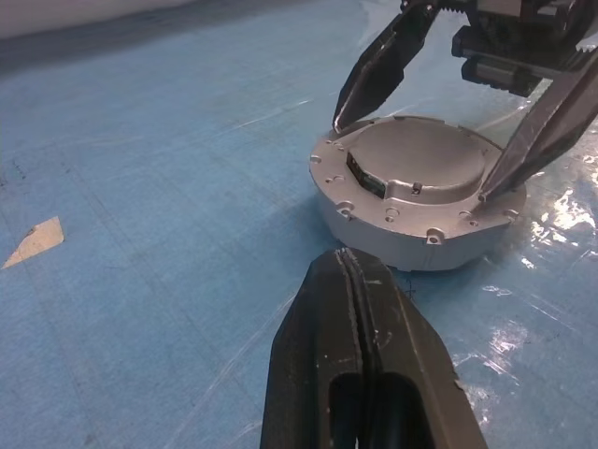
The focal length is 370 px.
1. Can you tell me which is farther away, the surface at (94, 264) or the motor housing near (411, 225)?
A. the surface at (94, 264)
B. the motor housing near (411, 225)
A.
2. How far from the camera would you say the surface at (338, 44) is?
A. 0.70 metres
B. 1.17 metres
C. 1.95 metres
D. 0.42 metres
D.
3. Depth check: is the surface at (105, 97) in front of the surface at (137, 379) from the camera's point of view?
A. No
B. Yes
A.
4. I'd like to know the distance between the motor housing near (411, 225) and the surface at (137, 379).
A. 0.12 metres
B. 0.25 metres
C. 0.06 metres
A.
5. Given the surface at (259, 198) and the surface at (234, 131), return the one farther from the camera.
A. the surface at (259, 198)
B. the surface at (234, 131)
B.
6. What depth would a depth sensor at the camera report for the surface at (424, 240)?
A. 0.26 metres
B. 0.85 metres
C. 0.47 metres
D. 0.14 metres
D.
